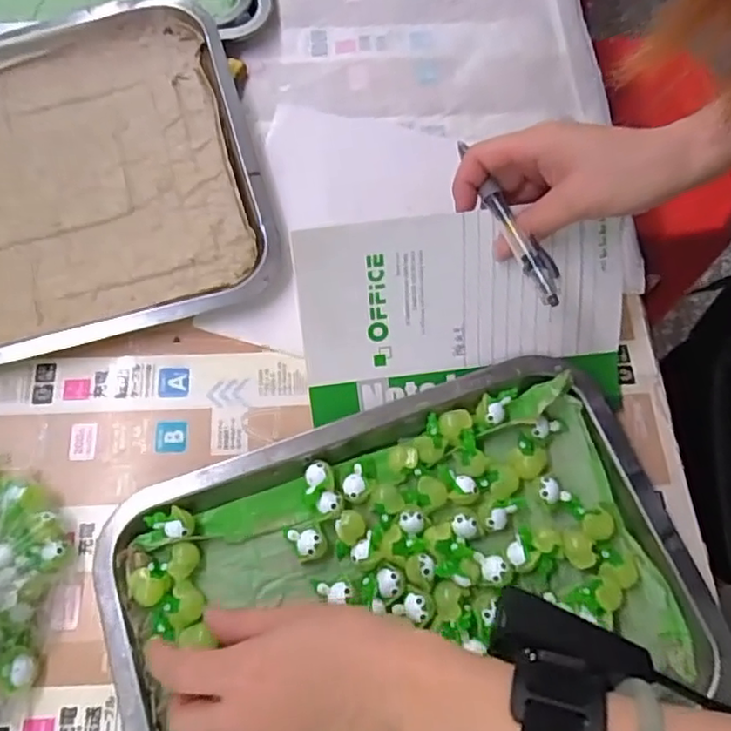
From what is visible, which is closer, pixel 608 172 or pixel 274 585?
pixel 608 172

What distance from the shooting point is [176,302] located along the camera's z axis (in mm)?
404

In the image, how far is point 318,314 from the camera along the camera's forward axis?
1.258ft

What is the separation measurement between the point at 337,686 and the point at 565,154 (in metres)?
0.281

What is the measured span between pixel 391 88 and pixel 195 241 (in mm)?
207

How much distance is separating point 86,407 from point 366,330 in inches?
7.39

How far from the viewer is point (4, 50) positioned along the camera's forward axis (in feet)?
1.489

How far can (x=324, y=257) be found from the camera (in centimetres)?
36.7

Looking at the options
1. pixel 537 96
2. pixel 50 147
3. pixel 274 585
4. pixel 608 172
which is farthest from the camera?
pixel 537 96

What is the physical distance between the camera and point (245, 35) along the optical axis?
49.2 centimetres

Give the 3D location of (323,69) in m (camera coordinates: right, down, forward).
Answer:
(-0.035, -0.245, 0.504)

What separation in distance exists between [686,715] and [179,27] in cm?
52.7

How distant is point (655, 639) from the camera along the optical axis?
37.5 centimetres

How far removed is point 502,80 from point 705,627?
0.400 meters

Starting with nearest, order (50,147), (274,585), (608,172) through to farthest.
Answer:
(608,172), (274,585), (50,147)

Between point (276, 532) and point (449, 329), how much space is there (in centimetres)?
16.1

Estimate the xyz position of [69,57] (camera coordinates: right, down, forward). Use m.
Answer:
(-0.233, -0.242, 0.464)

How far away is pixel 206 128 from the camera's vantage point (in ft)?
1.492

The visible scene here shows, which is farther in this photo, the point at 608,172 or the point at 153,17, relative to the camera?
the point at 153,17

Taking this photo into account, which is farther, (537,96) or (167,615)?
(537,96)

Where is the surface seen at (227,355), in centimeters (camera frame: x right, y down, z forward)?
(-9.3, -0.7, 41.9)

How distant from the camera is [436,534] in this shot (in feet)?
1.219

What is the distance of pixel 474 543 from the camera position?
38.4 centimetres
